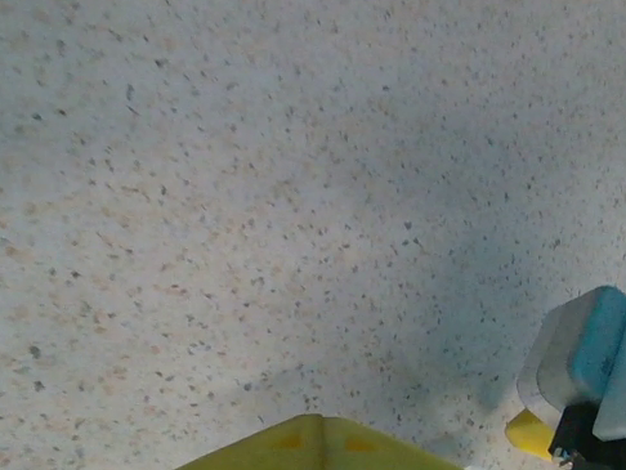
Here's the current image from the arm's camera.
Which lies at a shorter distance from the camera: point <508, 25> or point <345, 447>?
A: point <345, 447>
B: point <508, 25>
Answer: A
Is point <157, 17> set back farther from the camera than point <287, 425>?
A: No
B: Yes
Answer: B
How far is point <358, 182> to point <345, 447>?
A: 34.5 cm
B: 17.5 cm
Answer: B
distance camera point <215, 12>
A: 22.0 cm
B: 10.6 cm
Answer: A
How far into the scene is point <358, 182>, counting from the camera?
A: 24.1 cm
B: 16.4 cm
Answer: A
